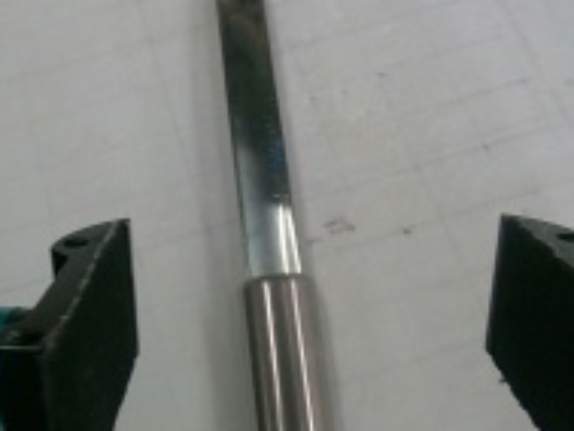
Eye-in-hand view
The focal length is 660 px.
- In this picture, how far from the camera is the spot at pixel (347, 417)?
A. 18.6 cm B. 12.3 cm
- A
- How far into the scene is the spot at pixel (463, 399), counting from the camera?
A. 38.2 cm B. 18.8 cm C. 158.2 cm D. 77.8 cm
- B
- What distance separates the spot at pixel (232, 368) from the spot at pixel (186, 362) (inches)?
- 0.5 in.
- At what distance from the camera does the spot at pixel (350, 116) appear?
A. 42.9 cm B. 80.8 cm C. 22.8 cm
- C
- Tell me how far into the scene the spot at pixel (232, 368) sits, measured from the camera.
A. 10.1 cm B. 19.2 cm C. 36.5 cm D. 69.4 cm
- B
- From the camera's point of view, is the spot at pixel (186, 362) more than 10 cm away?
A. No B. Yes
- B
